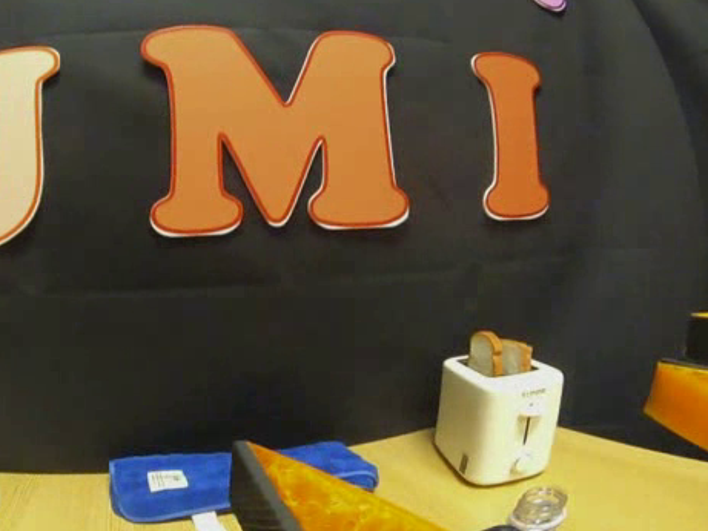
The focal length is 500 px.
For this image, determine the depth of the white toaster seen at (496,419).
Looks like 546mm.

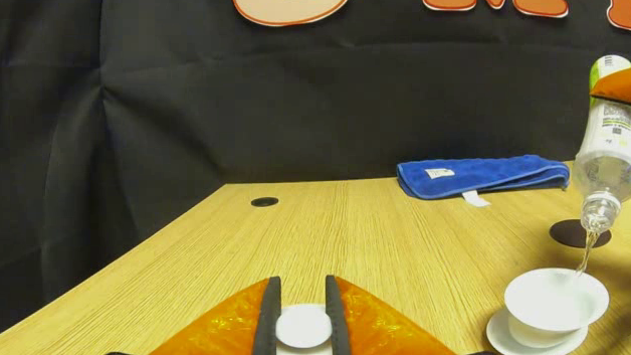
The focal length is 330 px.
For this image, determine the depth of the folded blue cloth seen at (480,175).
Looks like 559mm.

